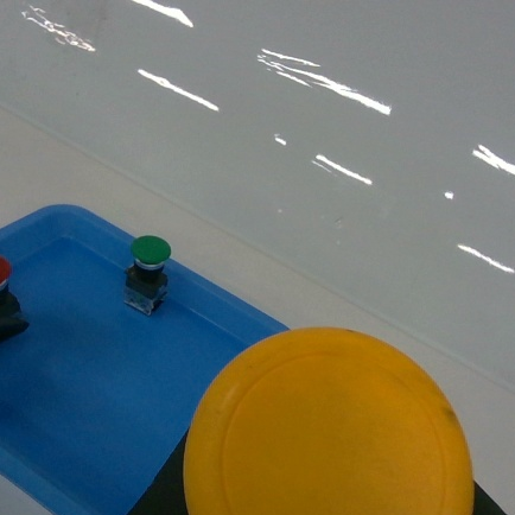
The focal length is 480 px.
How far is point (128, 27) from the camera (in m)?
0.625
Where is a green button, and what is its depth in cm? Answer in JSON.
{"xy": [150, 249], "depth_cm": 43.9}
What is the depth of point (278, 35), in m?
0.560
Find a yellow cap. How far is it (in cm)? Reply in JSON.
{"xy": [326, 459], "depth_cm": 6.5}
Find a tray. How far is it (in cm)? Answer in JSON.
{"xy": [76, 408], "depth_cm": 38.8}
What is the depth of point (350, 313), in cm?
57.3
